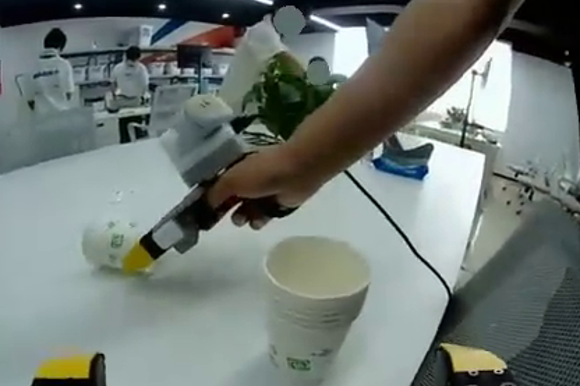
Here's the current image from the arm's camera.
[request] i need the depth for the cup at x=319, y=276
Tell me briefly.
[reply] Relative to the camera, the cup at x=319, y=276 sits at a depth of 21.5 centimeters.
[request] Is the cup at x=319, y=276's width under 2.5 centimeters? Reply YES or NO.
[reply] NO
